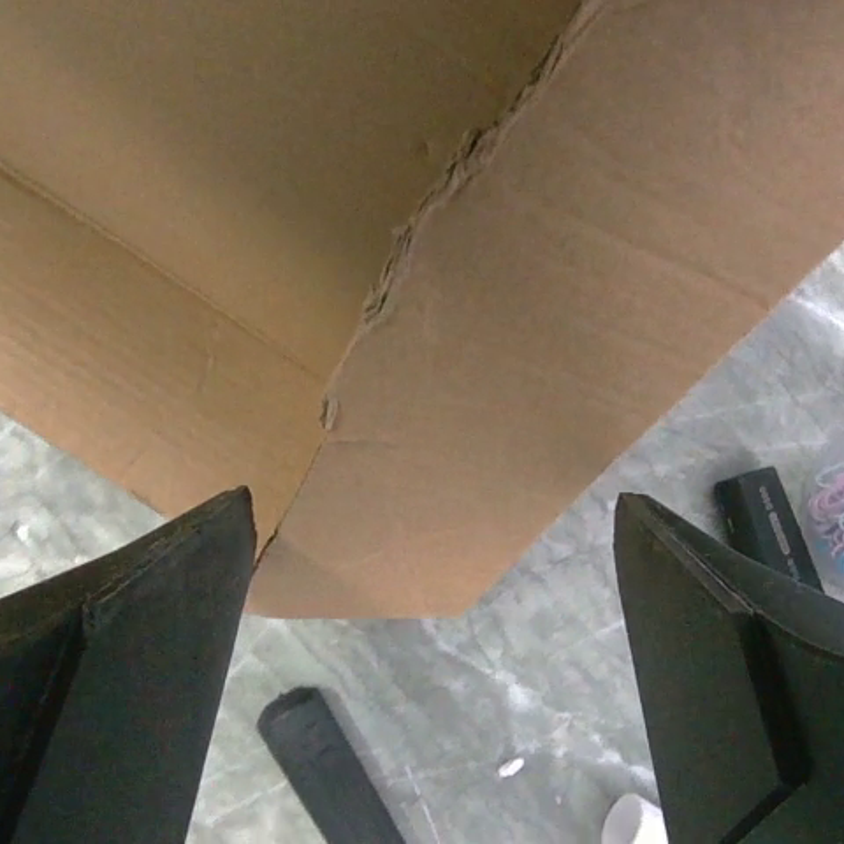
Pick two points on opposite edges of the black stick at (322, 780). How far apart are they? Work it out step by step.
True span ≈ 1.8 cm
Edges: (297, 794), (359, 760)
Span in pixels = sqrt((359 - 297)^2 + (794 - 760)^2) = 71 px
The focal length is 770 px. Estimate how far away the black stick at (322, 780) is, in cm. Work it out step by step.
Depth = focal length * true span / span in pixels = 770 * 1.8 / 71 = 19.5 cm
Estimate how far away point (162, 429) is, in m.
0.207
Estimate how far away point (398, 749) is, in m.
0.218
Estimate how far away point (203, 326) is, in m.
0.216
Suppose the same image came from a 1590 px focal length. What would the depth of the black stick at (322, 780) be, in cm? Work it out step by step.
Depth = focal length * true span / span in pixels = 1590 * 1.8 / 71 = 40.3 cm
